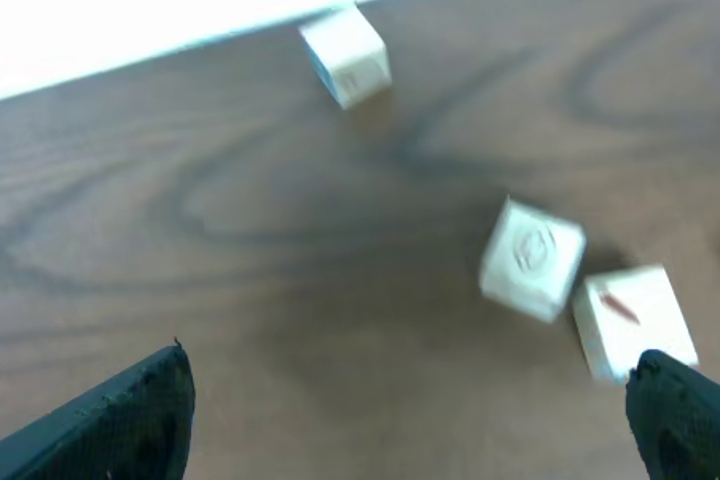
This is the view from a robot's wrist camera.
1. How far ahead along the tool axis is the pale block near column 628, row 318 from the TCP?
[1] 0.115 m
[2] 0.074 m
2
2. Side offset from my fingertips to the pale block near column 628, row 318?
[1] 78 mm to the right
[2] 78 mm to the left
1
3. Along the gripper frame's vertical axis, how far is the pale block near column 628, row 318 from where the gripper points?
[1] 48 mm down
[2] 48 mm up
1
